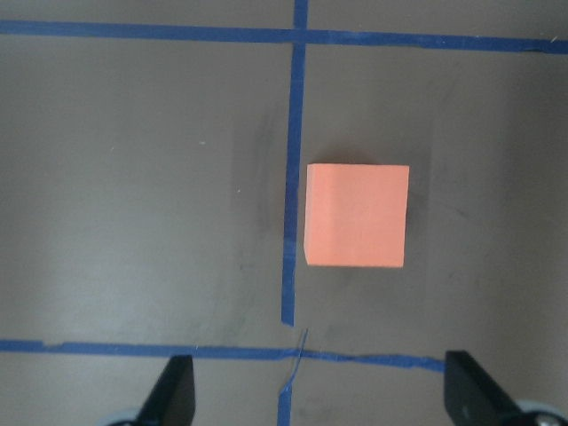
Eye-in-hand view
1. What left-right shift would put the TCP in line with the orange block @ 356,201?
0.029 metres right.
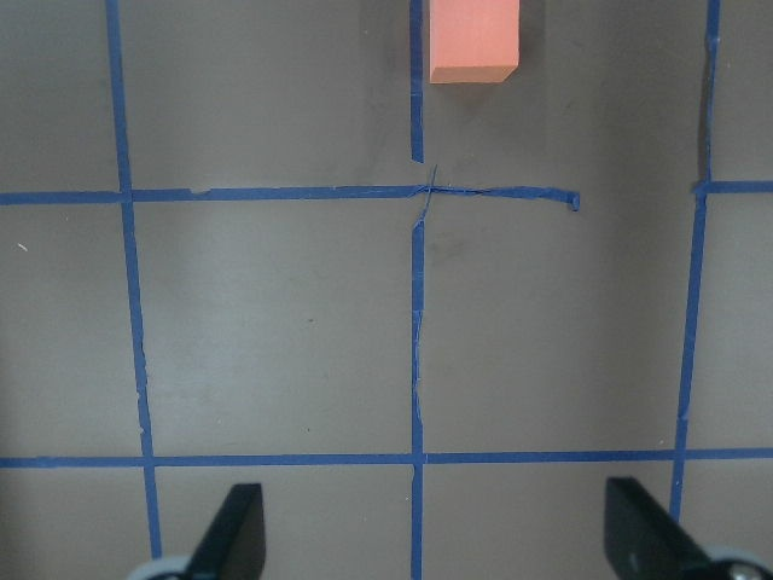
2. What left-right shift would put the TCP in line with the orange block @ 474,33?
0.047 metres right.
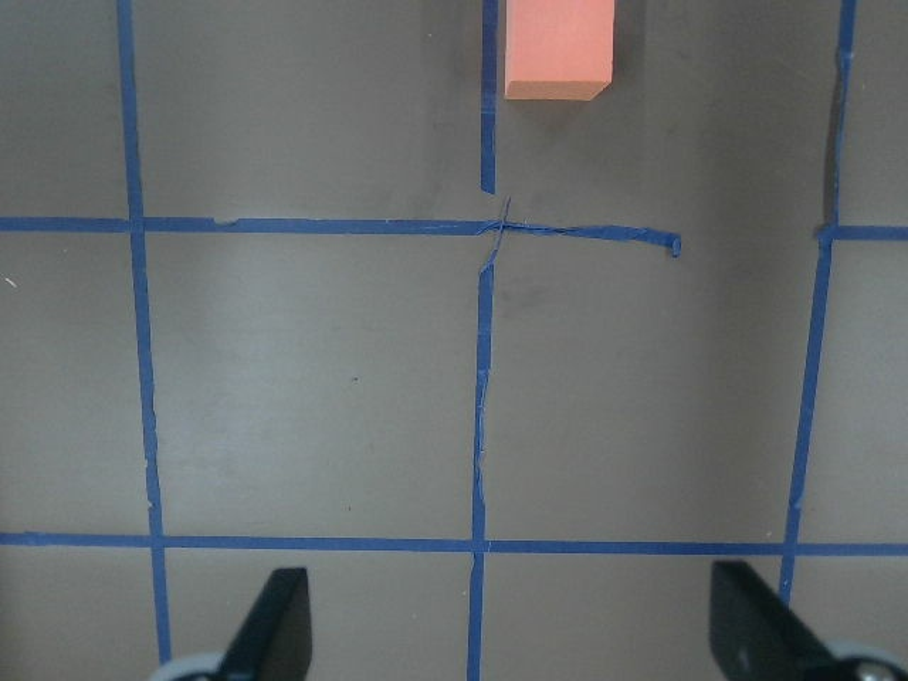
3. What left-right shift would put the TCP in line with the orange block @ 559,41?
0.046 metres right.
